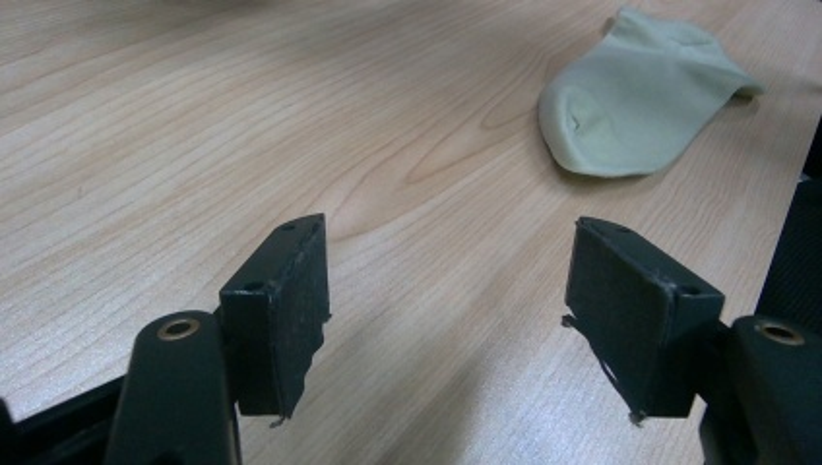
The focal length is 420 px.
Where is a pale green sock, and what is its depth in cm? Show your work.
Position in the image: (646, 92)
Edge pixels: (588, 50), (684, 150)
Span in the image = √((684 − 588)² + (150 − 50)²) = 139 px
Actual span ≈ 7.7 cm
Depth = focal length × actual span / span in the image = 420 × 7.7 / 139 = 23.3 cm
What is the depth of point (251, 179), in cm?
14.4
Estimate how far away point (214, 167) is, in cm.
14.4
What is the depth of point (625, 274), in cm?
7.8
